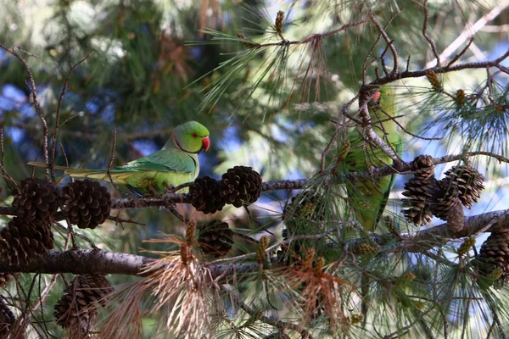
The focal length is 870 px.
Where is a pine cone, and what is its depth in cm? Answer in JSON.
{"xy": [420, 191], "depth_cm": 108.4}
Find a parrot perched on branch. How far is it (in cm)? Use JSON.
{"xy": [367, 159], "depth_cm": 121.6}
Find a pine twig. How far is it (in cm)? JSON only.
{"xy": [58, 118], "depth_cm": 107.5}
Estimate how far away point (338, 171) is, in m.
1.028
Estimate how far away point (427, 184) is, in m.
1.079
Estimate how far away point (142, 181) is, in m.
1.392
